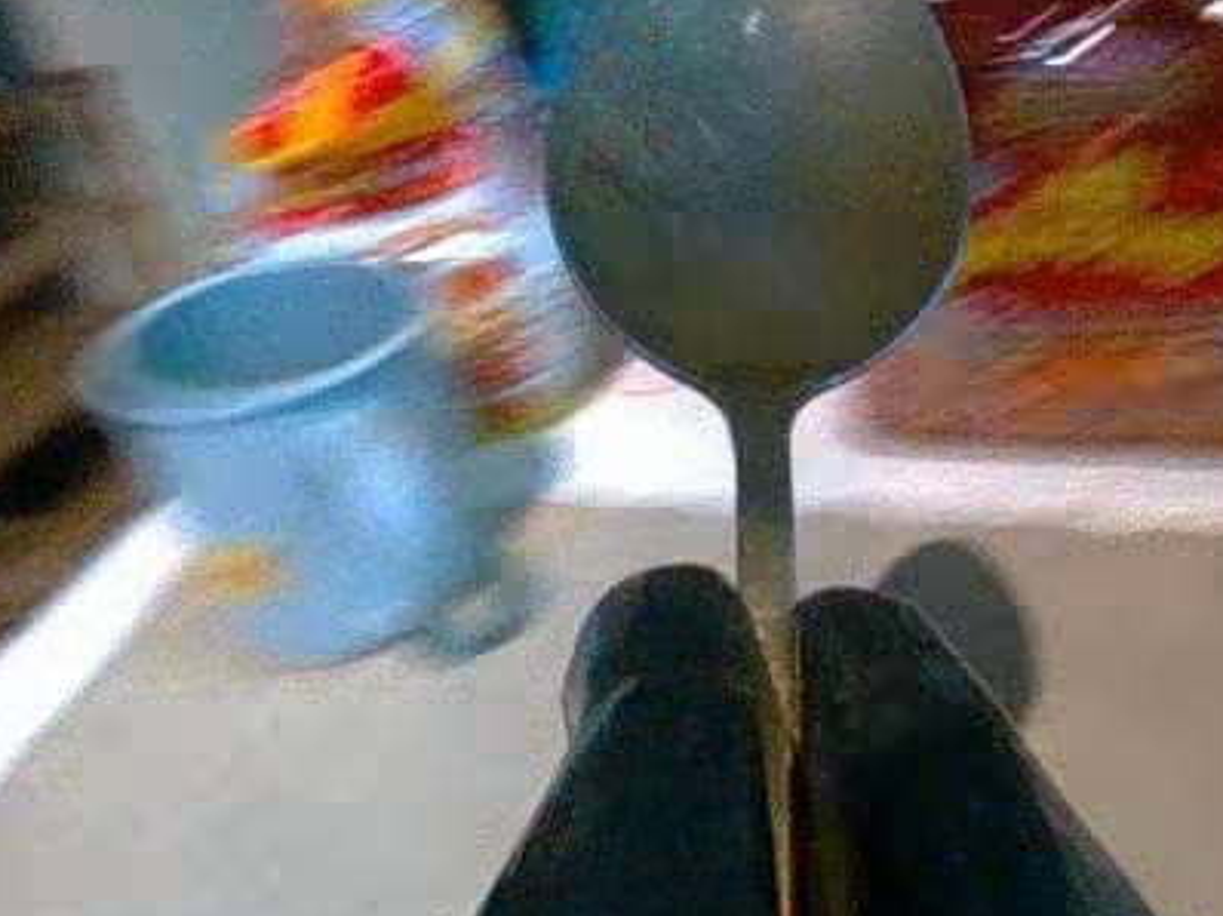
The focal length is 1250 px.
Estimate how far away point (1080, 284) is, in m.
0.301
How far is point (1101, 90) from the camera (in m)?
0.278
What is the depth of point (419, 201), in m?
0.352
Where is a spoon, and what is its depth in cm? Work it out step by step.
Pixel: (757, 133)
Opposite edges: (551, 208), (898, 334)
Size in pixels = √((898 − 551)² + (334 − 208)²) = 369 px
Real size ≈ 3.8 cm
Depth = focal length × real size ÷ size in pixels = 1250 × 3.8 ÷ 369 = 12.9 cm
